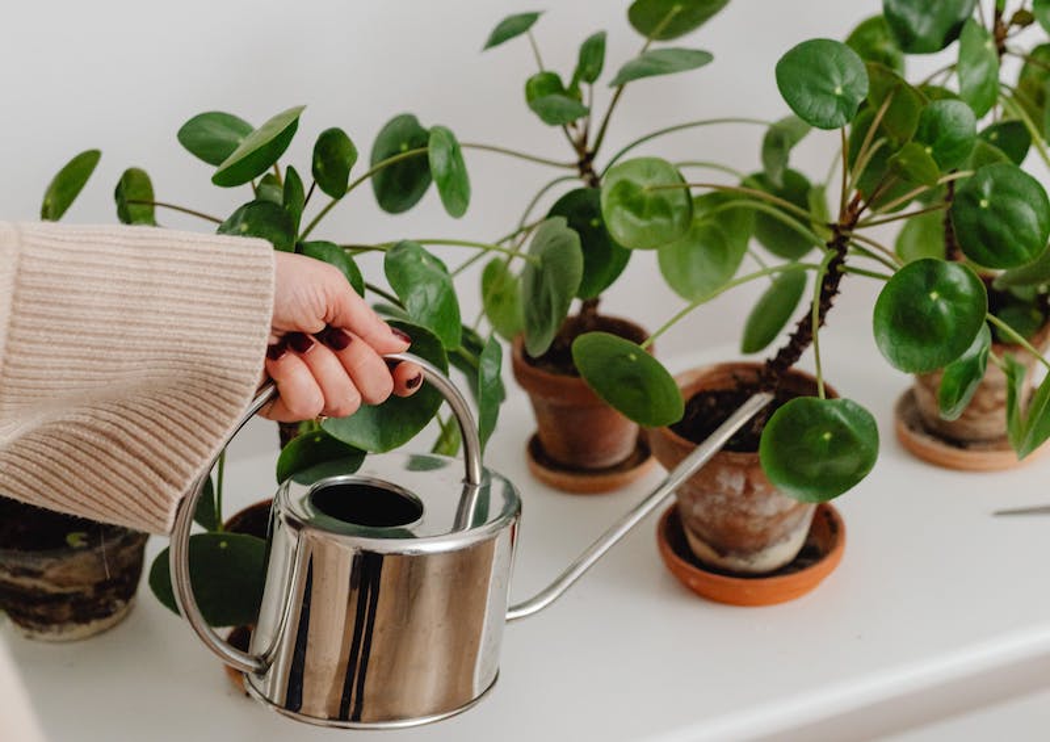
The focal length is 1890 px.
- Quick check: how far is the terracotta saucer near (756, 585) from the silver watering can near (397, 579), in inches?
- 11.5 in
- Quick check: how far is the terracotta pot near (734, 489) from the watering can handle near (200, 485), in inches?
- 13.2 in
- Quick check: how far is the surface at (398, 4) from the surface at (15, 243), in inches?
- 17.7 in
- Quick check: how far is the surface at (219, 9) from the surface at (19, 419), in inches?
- 14.9 in
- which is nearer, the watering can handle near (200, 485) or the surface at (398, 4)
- the watering can handle near (200, 485)
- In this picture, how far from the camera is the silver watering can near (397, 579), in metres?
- 0.878 m
